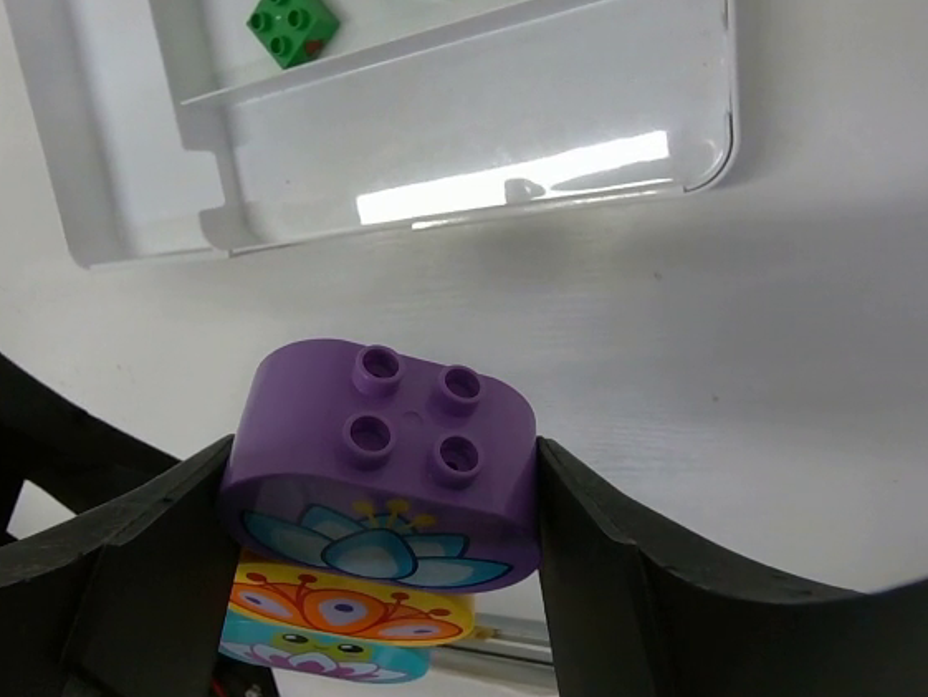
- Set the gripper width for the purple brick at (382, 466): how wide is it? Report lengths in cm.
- 5.6 cm.
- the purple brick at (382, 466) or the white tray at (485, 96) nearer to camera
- The purple brick.
